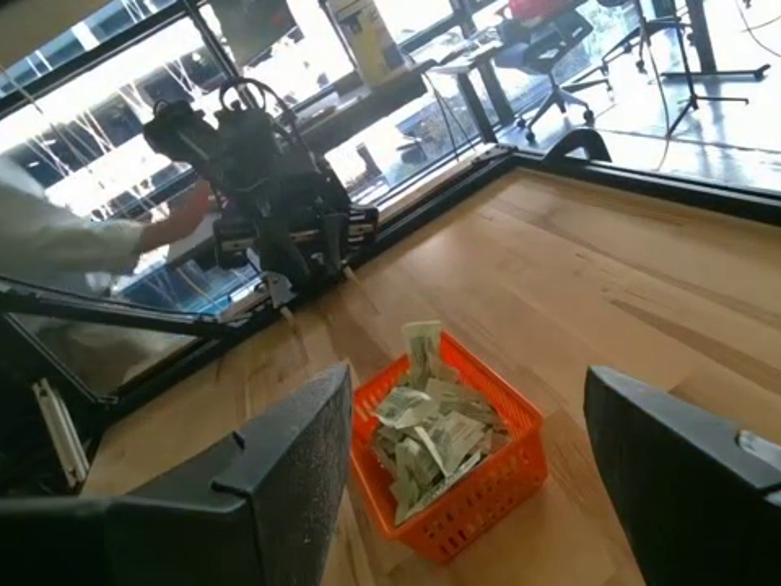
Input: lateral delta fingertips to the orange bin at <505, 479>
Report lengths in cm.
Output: Right: 3.6 centimeters.
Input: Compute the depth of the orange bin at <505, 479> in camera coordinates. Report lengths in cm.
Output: 31.1 centimeters.
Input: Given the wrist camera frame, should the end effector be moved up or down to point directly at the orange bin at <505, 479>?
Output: Down.
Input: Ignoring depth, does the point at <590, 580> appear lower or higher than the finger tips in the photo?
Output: Lower.
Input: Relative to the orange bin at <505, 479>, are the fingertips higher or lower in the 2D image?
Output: Higher.
